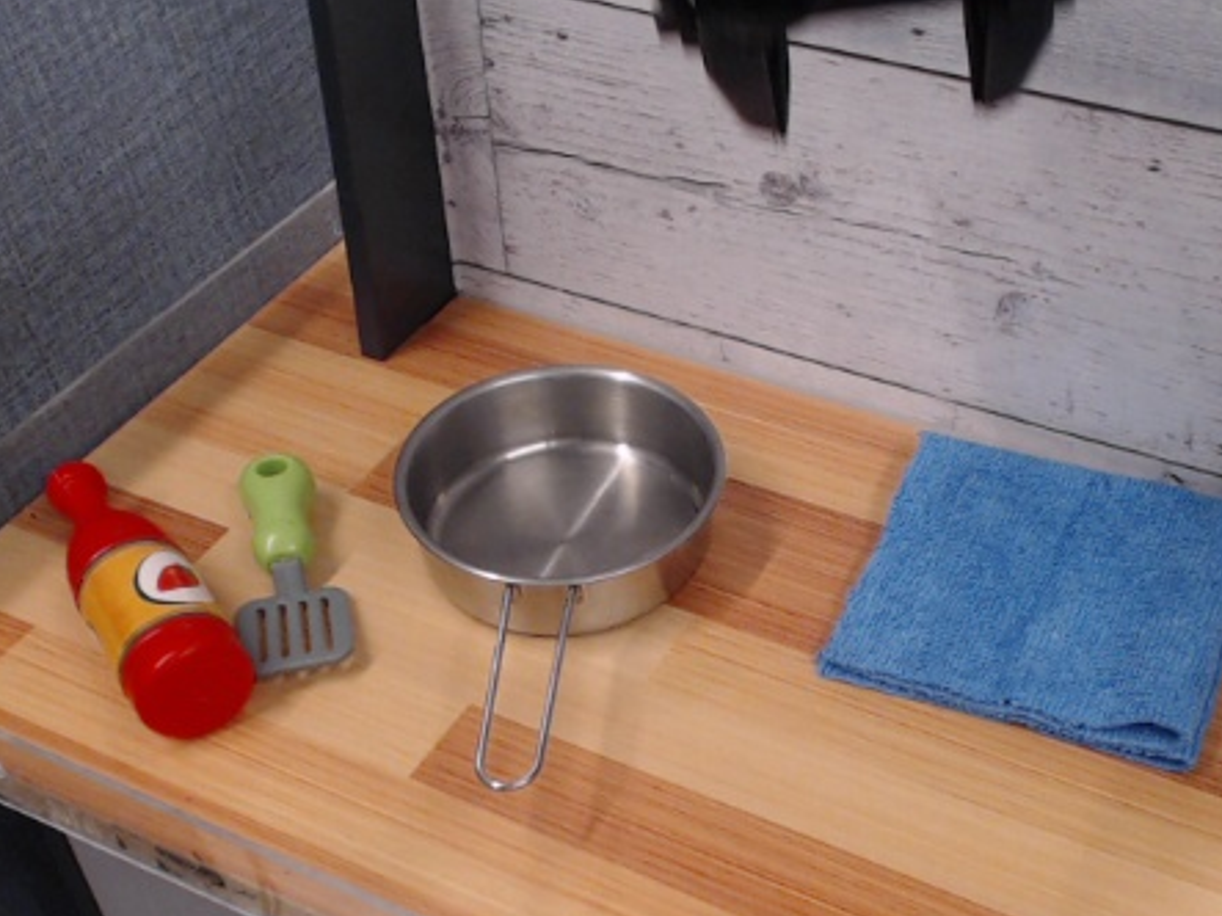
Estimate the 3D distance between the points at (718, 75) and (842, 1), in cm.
3.3
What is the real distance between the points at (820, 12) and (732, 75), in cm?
2.5
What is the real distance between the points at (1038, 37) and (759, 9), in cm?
6.5
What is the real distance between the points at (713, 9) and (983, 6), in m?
0.061
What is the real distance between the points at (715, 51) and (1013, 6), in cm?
6.7
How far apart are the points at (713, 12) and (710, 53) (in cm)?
0.9
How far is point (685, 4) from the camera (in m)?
0.385
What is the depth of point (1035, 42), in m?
0.388
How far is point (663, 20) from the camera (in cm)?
38.6
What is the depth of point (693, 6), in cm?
38.5
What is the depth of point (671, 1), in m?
0.382
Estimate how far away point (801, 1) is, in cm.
38.2
